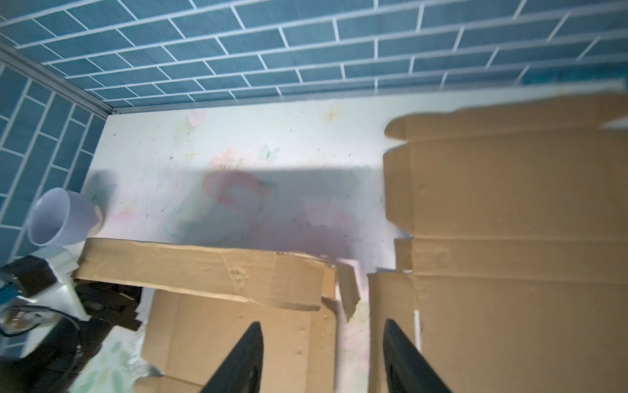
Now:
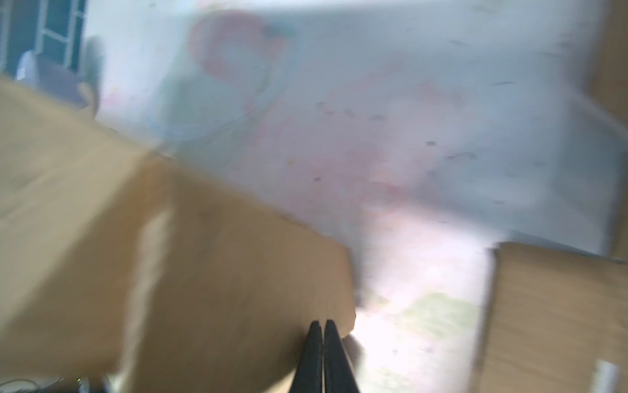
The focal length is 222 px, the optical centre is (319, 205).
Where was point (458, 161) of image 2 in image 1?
[356, 243]
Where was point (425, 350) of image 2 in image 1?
[359, 331]
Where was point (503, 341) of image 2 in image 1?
[386, 315]
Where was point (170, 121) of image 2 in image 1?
[187, 231]
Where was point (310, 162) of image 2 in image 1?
[291, 249]
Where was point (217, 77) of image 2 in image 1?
[226, 204]
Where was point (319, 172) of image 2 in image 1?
hidden
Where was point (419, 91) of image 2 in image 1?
[337, 215]
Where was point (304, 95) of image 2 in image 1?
[284, 215]
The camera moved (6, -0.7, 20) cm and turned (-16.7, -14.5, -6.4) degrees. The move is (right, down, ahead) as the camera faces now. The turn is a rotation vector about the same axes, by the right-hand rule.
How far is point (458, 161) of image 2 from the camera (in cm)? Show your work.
Same point in image 1: (356, 243)
Lens distortion: small
With the camera's turn undone = (356, 243) rotated by (16.7, 14.5, 6.4) degrees = (416, 185)
Parallax in x = 416 − 458 = -42 px
Pixels from centre = 416 − 319 = 97 px
Depth = (focal length × move right − pixels from centre × move ahead) / parallax = (222 × 6 − 97 × 20) / (-42) = (1332 − 1940) / (-42) = -608 / (-42) = 14.5 cm
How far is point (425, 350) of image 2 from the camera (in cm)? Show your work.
Same point in image 1: (359, 331)
Lens distortion: small, but non-square pixels can throw off triangulation
Estimated depth ≈ 15.9 cm
